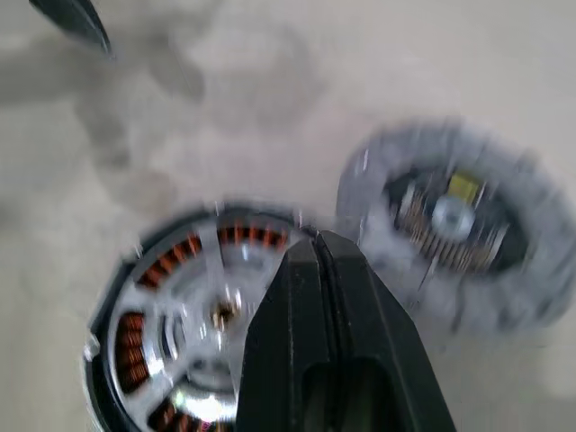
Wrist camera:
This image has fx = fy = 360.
the depth at the point at 191,147? roughly 0.181 m
What is the distance between the camera and the lid at pixel 454,220? roughly 0.133 m
Please report the distance between the lens and the point at 291,173. roughly 0.170 m
The point at 139,401 is how far from the camera? roughly 0.105 m
Please determine how far apart the lid at pixel 454,220 and the point at 204,49 are. roughly 0.175 m
How far is the point at 381,165 from me, looking through this camera? roughly 0.144 m
What is the Euclidean distance between the point at 326,262 and the point at 381,165? roughly 0.079 m
